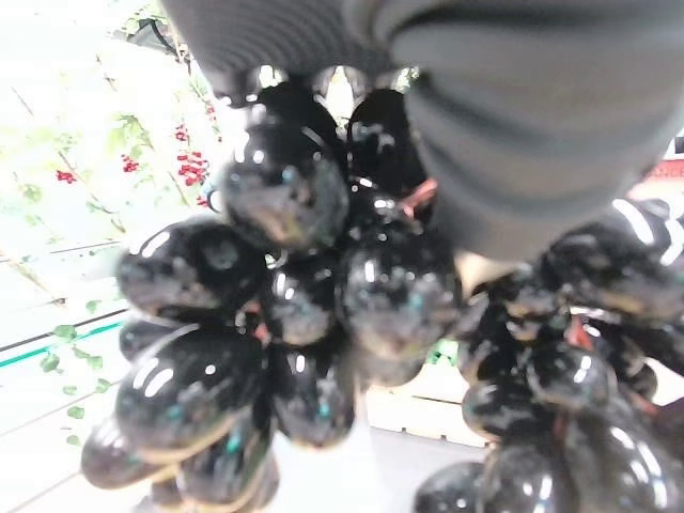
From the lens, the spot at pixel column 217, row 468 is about 0.07 m away.
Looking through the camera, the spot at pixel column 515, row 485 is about 0.07 m away.
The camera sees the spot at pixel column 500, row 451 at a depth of 0.08 m.
